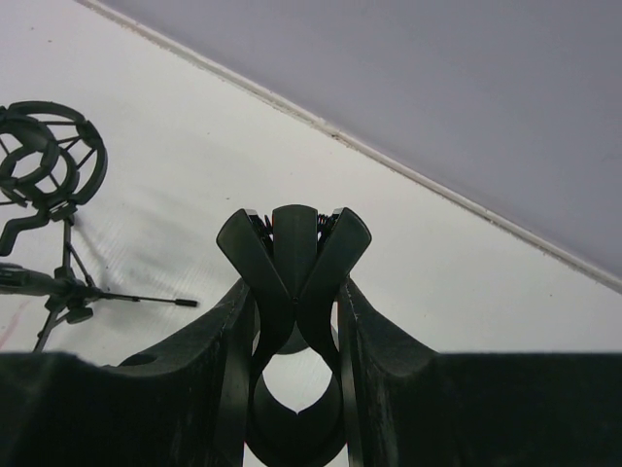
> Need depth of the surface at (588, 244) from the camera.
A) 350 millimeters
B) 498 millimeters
B
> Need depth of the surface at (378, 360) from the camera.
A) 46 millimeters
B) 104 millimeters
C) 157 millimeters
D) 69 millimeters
D
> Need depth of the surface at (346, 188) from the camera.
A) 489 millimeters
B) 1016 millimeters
A
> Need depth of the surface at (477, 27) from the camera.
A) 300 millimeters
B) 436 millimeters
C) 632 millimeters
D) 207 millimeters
A
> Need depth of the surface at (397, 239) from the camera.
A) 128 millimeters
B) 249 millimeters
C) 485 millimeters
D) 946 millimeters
C
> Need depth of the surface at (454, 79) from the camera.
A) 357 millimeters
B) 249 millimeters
A
